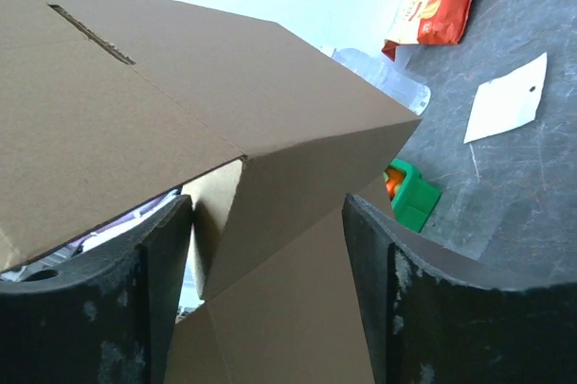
To slide the box near (115, 97) to the horizontal centre of the photo, which way should it move, right or left?
right
Left or right: which direction should I push the small white paper card near (506, 100) to widen its gap from the photo's centre line?
right
